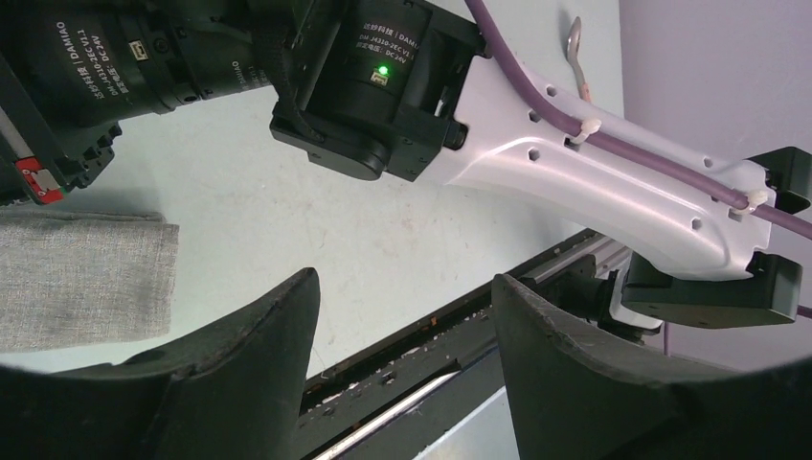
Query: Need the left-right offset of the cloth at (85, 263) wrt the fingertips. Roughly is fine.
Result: 179mm to the left
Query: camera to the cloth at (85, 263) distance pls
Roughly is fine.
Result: 228mm
